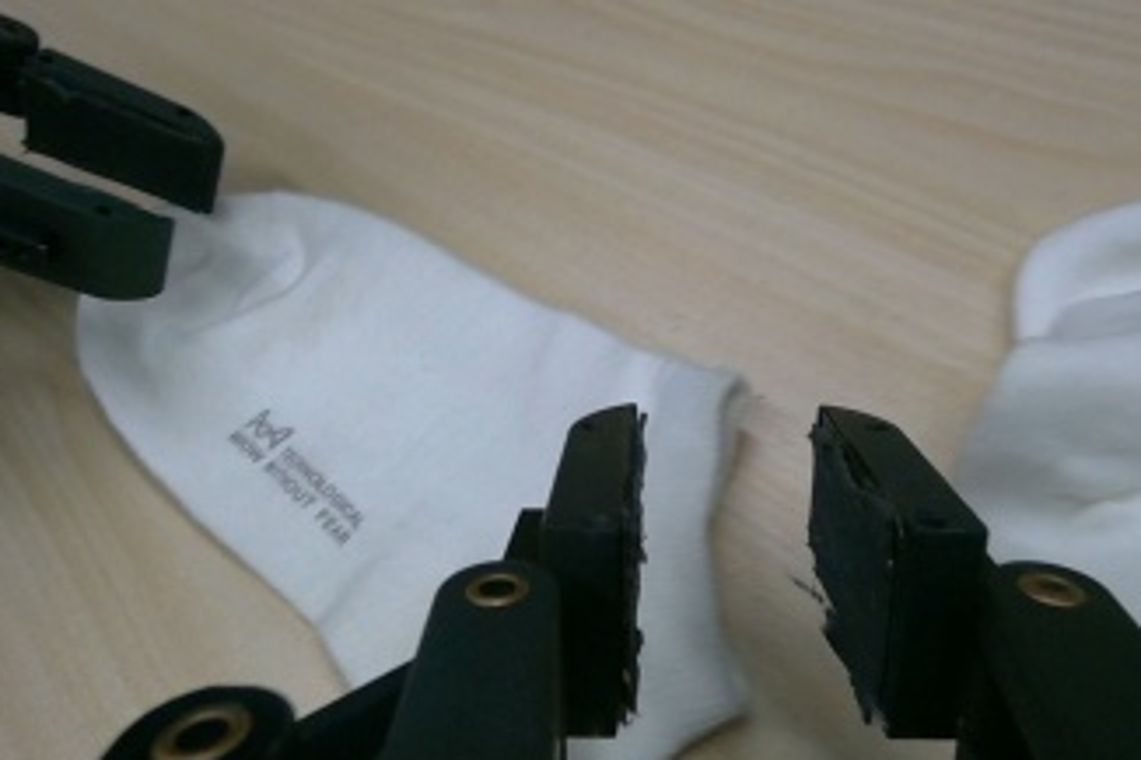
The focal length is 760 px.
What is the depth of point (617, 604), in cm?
7.1
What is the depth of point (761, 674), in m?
0.126
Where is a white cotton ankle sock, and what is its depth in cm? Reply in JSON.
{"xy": [344, 394], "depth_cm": 17.0}
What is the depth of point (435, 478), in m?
0.154
